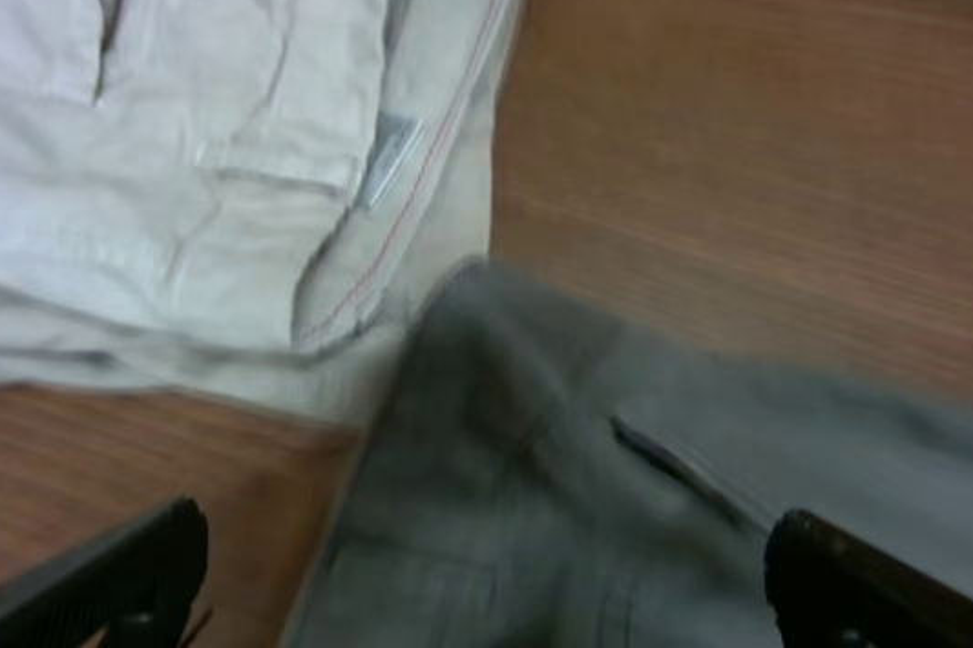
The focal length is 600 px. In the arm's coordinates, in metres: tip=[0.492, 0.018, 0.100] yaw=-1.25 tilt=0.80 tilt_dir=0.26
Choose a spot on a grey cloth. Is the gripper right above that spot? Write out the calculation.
Grey cloth: at (519, 539)
Going straight down, the gripper lands at: (465, 529)
Error right in the picture ≈ 0.018 m
Error up in the picture ≈ -0.003 m
Picture right, in the arm's axes = (cos(yaw), sin(yaw)) = (cos(-1.25), sin(-1.25)) = (0.315, -0.949)
Picture up, in the arm's axes = (-sin(yaw), cos(yaw)) = (0.949, 0.315)
Move = error right · picture right + error up · picture up = 0.018 · (0.315, -0.949) + (-0.003) · (0.949, 0.315) = (0.003, -0.018) m
Goal = tip + move = (0.492, 0.018) + (0.003, -0.018) = (0.495, 0.000) m
Distance to move = √(0.003² + (-0.018)²) = 0.018 m
Lined up (within 0.02 m)? 0.018 < 0.02, so yes
